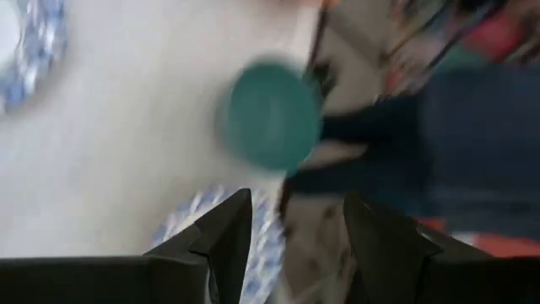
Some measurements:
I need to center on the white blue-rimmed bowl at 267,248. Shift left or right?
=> left
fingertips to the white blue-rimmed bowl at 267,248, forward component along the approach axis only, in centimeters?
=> 26.3
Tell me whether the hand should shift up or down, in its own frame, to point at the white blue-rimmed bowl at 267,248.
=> down
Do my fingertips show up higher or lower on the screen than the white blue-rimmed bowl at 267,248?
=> higher
